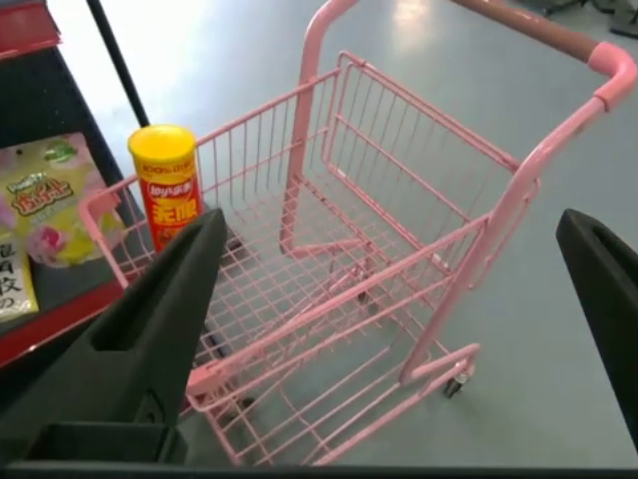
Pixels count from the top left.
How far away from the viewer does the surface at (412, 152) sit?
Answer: I'd say 173.4 centimeters.
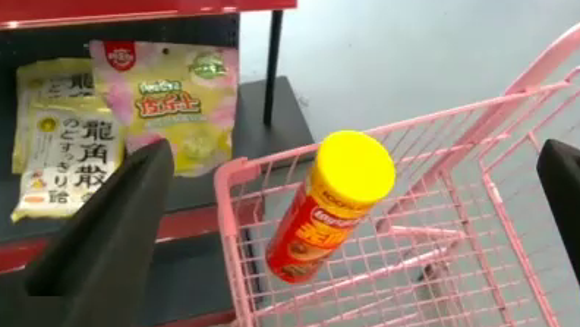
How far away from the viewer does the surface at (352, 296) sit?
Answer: I'd say 105.9 centimeters.
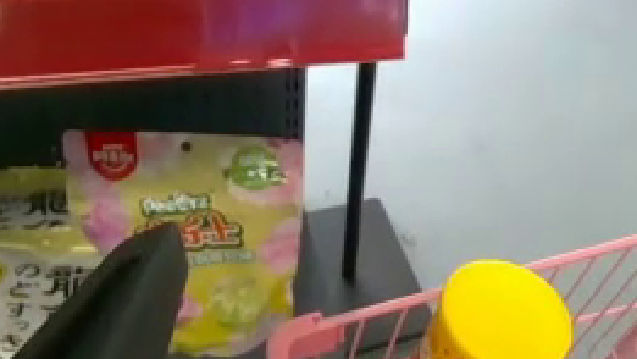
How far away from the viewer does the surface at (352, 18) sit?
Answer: I'd say 36.7 centimeters.
